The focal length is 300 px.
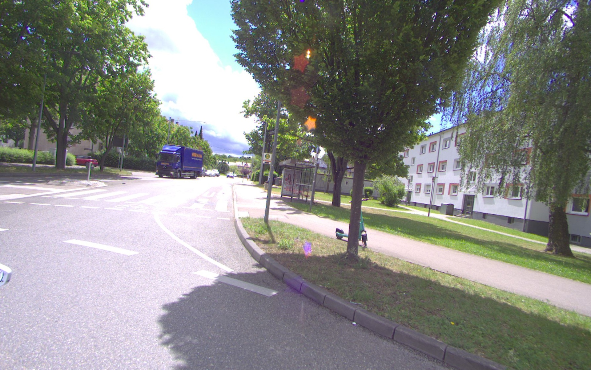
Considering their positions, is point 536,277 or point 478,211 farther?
point 478,211

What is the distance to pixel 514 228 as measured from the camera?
24.6m

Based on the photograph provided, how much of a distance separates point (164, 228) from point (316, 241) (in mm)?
3916

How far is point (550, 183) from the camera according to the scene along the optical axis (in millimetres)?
11783

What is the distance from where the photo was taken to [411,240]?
9780mm

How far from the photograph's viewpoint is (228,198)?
1824cm

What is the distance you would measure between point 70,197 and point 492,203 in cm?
3125

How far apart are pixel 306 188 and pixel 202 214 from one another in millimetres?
12273

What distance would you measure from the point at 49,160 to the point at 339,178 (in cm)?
2924

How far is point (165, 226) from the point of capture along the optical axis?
318 inches

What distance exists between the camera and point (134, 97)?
29289 millimetres

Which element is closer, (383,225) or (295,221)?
(295,221)

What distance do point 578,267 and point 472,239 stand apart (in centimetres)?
454

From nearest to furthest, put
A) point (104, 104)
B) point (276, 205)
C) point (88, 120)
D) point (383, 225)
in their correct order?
point (383, 225), point (276, 205), point (104, 104), point (88, 120)

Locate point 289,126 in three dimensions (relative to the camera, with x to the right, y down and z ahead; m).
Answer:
(-0.51, -4.41, 21.04)

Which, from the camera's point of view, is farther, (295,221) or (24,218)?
(295,221)

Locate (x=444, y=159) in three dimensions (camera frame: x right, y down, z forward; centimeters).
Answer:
(1843, -402, 3793)

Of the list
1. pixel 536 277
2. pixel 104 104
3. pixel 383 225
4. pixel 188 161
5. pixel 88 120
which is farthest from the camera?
pixel 188 161

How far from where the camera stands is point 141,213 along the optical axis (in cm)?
955

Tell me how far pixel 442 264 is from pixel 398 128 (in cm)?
382

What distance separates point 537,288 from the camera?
238 inches

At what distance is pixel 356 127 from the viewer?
6.01 metres

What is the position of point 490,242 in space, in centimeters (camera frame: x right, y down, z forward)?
(874, 212, 1371)
